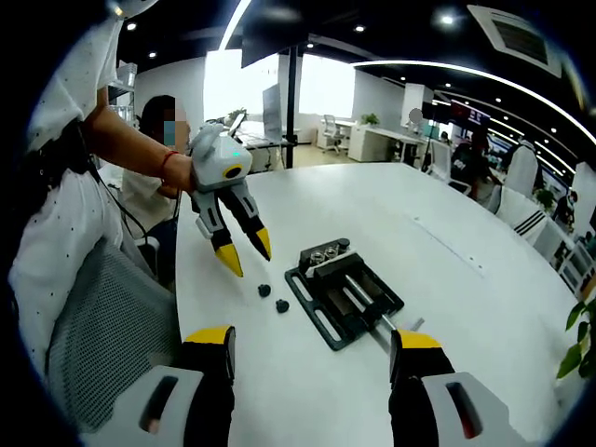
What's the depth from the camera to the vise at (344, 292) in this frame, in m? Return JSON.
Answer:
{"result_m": 0.268}
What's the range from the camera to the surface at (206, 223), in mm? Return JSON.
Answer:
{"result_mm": 237}
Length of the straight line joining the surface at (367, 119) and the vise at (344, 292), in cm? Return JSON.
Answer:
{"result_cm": 448.0}
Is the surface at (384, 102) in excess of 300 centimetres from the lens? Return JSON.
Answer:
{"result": true}
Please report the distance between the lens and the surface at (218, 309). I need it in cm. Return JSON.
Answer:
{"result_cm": 25.5}
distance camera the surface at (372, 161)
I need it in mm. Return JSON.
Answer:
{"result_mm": 3866}
